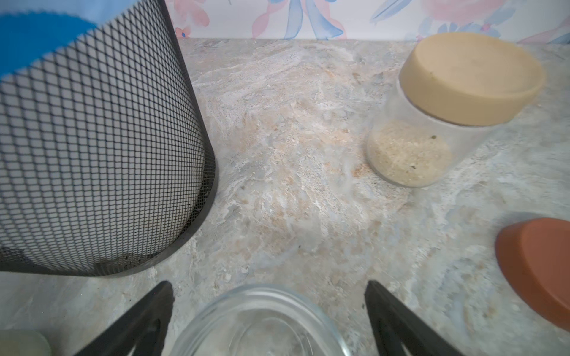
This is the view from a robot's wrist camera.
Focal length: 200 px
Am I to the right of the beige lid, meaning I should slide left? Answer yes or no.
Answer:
no
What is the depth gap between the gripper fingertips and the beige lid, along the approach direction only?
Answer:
~9.5 cm
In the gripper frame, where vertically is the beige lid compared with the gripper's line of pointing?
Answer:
up 8.4 cm
